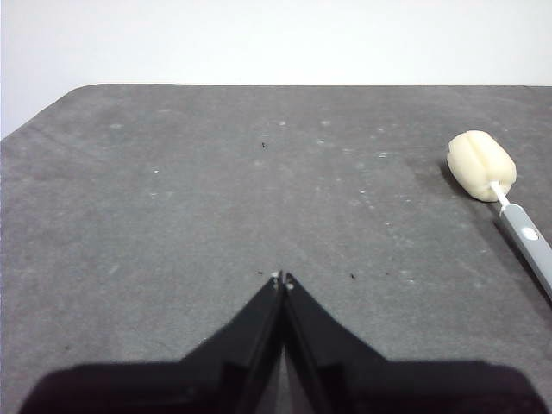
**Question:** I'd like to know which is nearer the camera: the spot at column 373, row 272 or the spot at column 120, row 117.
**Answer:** the spot at column 373, row 272

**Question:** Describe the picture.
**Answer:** A cream, sponge-like head on a grey handle lies at the right of a mostly bare dark grey surface, with a black gripper at the bottom and a pale wall behind.

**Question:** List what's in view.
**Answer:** Sponge-like head on a grey handle, dark surface, pale wall, black gripper

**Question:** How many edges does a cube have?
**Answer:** Twelve edges

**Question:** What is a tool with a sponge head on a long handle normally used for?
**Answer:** It is normally used for scrubbing the inside of cups and bottles.

